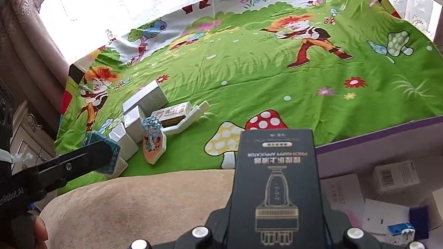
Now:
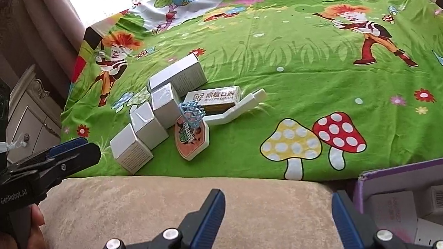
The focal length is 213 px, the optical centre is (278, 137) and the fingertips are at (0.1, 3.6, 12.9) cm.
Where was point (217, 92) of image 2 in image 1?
[173, 109]
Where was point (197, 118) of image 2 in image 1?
[157, 130]
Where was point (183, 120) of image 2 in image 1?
[148, 134]
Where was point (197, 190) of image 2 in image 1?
[154, 183]
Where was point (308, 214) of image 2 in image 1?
[228, 190]
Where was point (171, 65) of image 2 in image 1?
[139, 91]
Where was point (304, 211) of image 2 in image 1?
[226, 188]
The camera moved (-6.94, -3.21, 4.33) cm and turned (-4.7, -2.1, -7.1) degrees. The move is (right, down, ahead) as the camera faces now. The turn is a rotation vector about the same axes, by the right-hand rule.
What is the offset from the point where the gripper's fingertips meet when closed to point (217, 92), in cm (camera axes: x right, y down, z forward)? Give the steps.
Same point in image 1: (173, 109)
Lens distortion: too large to triangulate
Estimated depth ~ 26.7 cm
Right of the camera ~ -8.1 cm
Down from the camera ~ -5.8 cm
From the fingertips = (right, down, depth) - fingertips = (-8.1, -5.8, 26.7) - (0.1, 3.6, 12.9) = (-8.2, -9.4, 13.8) cm
Is that point where the fingertips would close? no
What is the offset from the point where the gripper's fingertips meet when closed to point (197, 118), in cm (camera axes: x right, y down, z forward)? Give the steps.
Same point in image 1: (157, 130)
Lens distortion: too large to triangulate
Estimated depth ~ 22.7 cm
Right of the camera ~ -9.2 cm
Down from the camera ~ -2.1 cm
From the fingertips = (right, down, depth) - fingertips = (-9.2, -2.1, 22.7) - (0.1, 3.6, 12.9) = (-9.3, -5.7, 9.8) cm
Is that point where the fingertips would close? no
